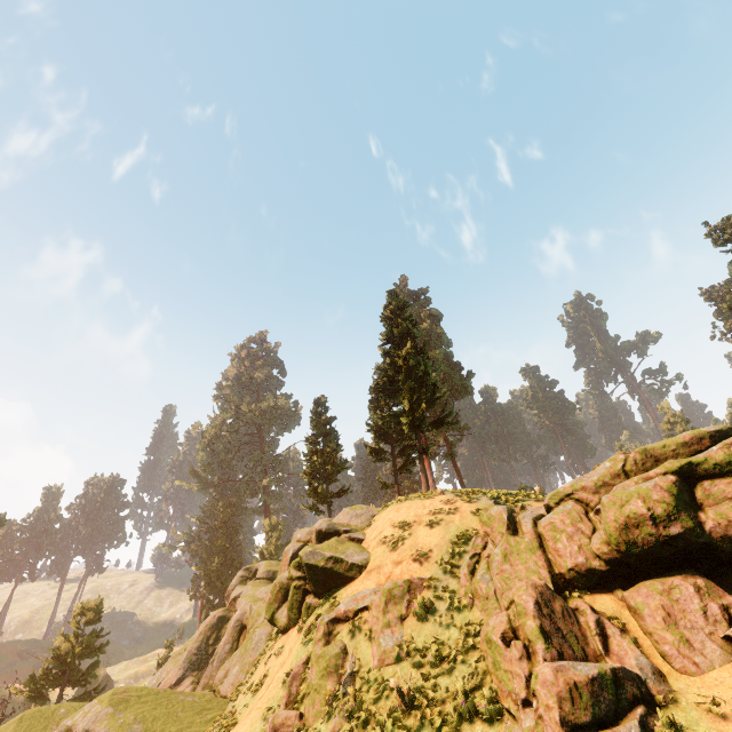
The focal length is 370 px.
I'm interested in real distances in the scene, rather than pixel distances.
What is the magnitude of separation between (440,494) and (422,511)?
2.03 meters

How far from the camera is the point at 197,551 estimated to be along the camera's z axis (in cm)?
6450

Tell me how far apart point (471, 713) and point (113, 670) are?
273 feet

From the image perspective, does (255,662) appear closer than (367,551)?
No

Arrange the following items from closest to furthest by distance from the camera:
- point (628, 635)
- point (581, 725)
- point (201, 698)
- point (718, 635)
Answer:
point (581, 725), point (718, 635), point (628, 635), point (201, 698)

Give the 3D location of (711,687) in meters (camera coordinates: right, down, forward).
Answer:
(6.62, 6.16, 7.01)

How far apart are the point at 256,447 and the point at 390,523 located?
65.8m

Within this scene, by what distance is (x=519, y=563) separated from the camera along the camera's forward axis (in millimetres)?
11219

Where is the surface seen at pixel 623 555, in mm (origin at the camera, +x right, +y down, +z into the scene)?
(6684, 4905, 9484)

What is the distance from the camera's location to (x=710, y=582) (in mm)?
8570

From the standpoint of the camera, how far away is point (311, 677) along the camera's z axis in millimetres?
11695

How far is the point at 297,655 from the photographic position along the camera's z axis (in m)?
13.7

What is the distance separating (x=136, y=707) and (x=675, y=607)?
2182 centimetres

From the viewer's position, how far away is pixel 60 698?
3136cm

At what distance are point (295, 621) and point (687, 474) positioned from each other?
15.5m

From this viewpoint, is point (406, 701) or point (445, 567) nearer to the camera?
point (406, 701)

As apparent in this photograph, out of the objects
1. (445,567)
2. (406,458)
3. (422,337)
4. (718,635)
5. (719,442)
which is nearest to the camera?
(718,635)

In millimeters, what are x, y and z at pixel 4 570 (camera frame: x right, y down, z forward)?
(-78198, 44102, 79062)

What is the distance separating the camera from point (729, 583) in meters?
8.66

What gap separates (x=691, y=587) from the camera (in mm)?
8562

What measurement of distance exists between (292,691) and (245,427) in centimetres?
7088

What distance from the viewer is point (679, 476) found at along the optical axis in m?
9.77

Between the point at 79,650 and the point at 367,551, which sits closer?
the point at 367,551
